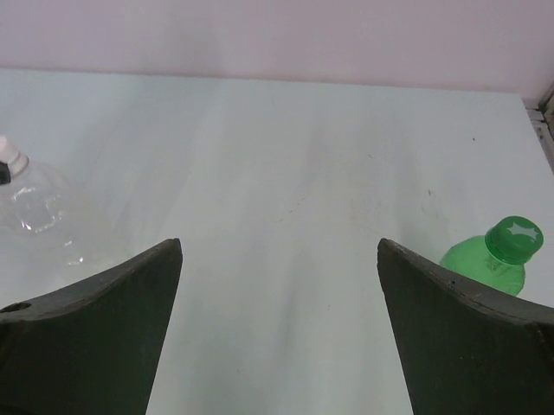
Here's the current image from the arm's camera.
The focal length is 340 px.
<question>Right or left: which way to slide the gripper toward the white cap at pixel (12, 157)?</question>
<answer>left</answer>
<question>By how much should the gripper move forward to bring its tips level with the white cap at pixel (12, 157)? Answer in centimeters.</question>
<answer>10.3 cm</answer>
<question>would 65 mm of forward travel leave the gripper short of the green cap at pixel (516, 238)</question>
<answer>no</answer>
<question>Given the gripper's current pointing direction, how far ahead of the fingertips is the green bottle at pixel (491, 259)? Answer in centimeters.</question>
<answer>5.0 cm</answer>
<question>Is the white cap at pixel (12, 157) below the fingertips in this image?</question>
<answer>no</answer>
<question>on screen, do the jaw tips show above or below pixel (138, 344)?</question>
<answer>above</answer>
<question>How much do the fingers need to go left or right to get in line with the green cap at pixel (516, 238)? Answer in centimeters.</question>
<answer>16.5 cm to the right</answer>
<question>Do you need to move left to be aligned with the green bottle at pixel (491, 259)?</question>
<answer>no</answer>
